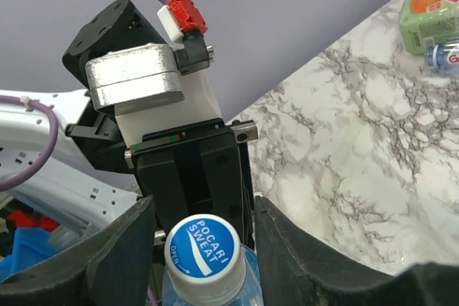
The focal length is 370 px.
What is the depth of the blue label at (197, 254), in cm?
14.3
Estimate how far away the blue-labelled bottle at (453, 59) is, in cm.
51.1
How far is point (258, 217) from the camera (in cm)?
12.4
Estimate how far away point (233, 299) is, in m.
0.150
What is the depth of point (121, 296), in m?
0.096
